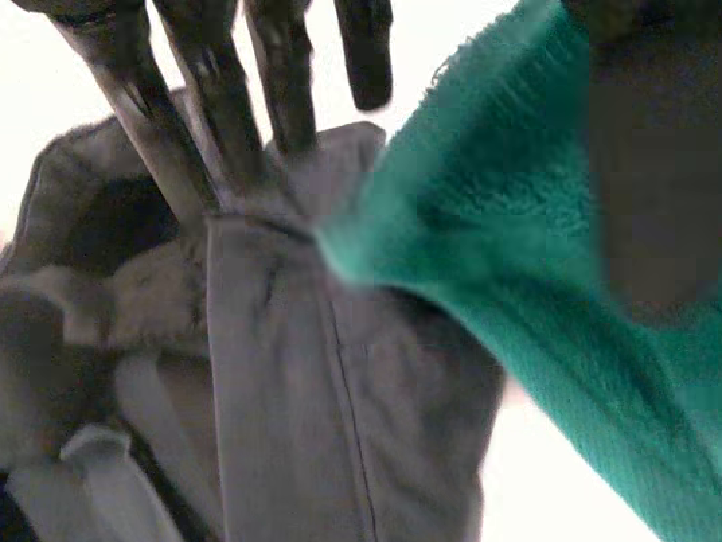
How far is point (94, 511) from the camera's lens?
0.219 metres

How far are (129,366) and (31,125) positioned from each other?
0.449 metres

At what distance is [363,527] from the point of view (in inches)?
5.46

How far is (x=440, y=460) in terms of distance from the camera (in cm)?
14.8

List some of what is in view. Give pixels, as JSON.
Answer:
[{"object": "green towel", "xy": [589, 305]}]

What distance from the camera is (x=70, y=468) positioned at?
0.737ft

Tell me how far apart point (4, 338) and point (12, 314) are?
0.034 ft

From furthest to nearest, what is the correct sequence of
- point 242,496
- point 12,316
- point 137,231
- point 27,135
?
1. point 27,135
2. point 137,231
3. point 12,316
4. point 242,496

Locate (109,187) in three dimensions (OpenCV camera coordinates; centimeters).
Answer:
(-12.1, -4.0, 25.8)

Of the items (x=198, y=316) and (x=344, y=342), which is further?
(x=198, y=316)

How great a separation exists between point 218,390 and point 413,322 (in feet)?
0.191

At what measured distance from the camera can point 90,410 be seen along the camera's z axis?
0.217m

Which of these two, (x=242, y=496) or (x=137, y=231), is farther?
(x=137, y=231)

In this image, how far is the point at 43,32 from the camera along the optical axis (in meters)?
0.522

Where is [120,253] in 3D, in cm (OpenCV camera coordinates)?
(-12.0, -0.9, 26.6)

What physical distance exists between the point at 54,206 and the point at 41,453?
4.10 inches

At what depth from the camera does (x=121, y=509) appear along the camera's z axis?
20.8 cm

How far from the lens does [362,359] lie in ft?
0.497
